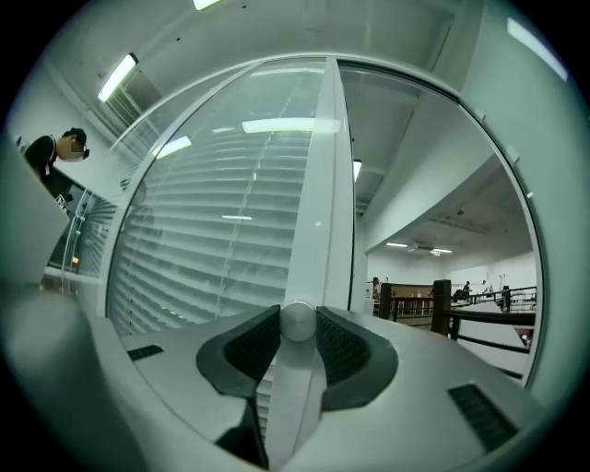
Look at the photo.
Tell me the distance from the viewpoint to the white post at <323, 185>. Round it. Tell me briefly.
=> The white post at <323, 185> has a depth from the camera of 13 cm.
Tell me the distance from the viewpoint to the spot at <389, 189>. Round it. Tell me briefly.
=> The spot at <389, 189> has a depth from the camera of 225 cm.
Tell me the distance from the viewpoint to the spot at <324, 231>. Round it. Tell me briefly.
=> The spot at <324, 231> has a depth from the camera of 12 cm.
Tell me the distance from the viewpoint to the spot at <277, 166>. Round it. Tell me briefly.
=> The spot at <277, 166> has a depth from the camera of 16 cm.
